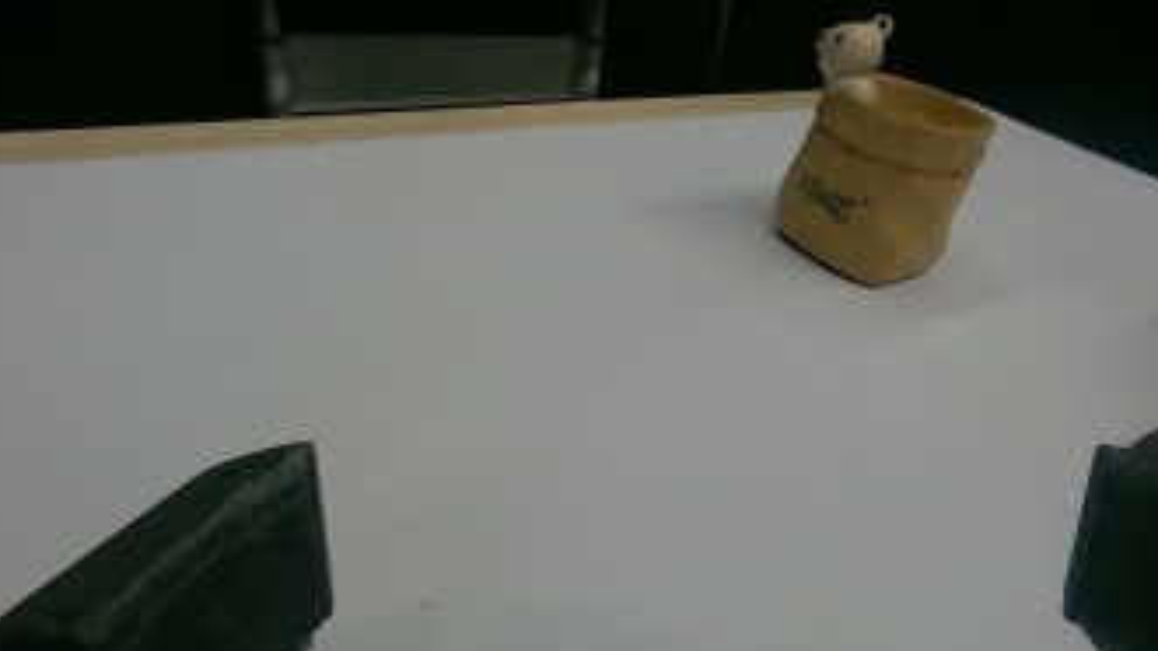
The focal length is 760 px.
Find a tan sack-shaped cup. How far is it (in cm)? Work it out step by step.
Position in the image: (883, 187)
Opposite edges: (811, 123), (966, 189)
Apparent size = √((966 − 811)² + (189 − 123)²) = 168 px
Real size ≈ 7.6 cm
Distance from the camera = focal length × real size ÷ apparent size = 760 × 7.6 ÷ 168 = 34.4 cm
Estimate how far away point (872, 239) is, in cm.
34.5
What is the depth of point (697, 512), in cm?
22.6
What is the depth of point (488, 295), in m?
0.30
